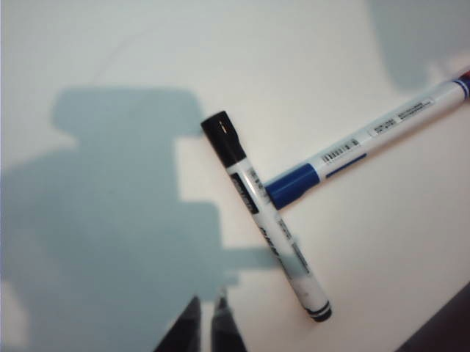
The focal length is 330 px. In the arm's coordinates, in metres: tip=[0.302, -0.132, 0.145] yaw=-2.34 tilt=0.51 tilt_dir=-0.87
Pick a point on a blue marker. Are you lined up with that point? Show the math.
Blue marker: at (288, 187)
Going straight down, the gripper lands at: (215, 235)
Offset right in the image ≈ 0.042 m
Offset up in the image ≈ 0.033 m
Image right, in the arm's axes = (cos(yaw), sin(yaw)) = (cos(-2.34), sin(-2.34)) = (-0.696, -0.718)
Image up, in the arm's axes = (-sin(yaw), cos(yaw)) = (0.718, -0.696)
Move = offset right × image right + offset up × image up = 0.042 × (-0.696, -0.718) + 0.033 × (0.718, -0.696) = (-0.006, -0.053) m
Target = tip + move = (0.302, -0.132) + (-0.006, -0.053) = (0.296, -0.185) m
Length of the move = √((-0.006)² + (-0.053)²) = 0.053 m
Lined up (within 0.02 m)? 0.053 ≥ 0.02, so no
